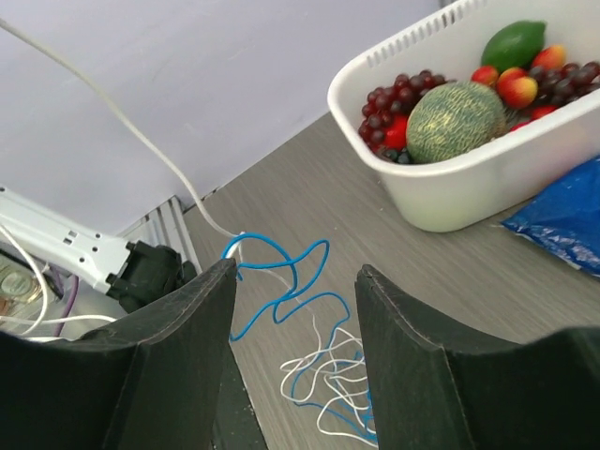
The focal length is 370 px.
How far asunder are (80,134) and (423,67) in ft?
1.923

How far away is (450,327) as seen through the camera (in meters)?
0.081

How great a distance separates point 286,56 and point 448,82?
322mm

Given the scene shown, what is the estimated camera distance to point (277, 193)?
0.654 m

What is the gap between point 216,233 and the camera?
0.657 m

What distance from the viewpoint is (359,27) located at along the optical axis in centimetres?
74.3

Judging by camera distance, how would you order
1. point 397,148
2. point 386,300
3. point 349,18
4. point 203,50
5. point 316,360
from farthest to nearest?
point 349,18 → point 203,50 → point 397,148 → point 316,360 → point 386,300

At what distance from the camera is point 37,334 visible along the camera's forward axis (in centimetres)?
69.4

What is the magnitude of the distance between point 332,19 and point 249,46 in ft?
0.572

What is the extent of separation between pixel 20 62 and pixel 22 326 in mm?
501

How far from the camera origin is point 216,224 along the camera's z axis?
26.35 inches

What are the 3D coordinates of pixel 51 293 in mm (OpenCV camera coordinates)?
(-505, 140, 733)

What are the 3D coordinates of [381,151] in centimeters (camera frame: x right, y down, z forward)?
(10.9, -10.0, 50.2)

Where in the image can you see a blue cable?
[295, 278]

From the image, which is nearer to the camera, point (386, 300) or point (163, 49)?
point (386, 300)

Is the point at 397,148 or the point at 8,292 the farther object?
the point at 8,292

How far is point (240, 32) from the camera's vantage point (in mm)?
655

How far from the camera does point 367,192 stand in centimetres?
56.7
